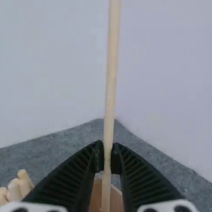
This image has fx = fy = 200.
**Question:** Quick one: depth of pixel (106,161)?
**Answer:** 12.4 centimetres

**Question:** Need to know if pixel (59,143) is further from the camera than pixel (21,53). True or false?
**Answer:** true

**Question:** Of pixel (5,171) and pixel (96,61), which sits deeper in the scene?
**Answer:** pixel (96,61)

